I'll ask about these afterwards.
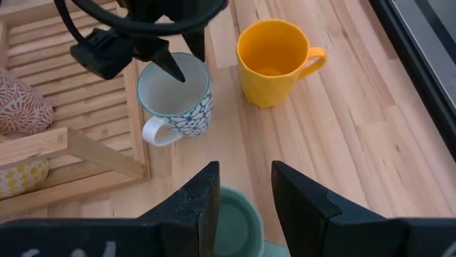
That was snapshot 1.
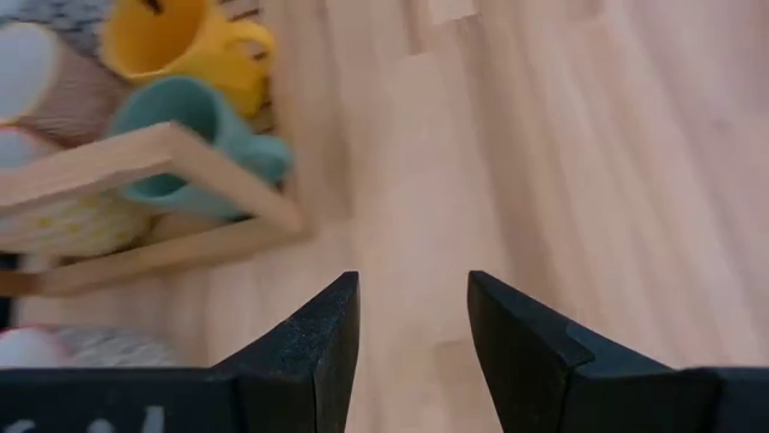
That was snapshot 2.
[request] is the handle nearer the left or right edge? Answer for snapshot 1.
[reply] left
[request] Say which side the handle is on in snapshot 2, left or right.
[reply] left
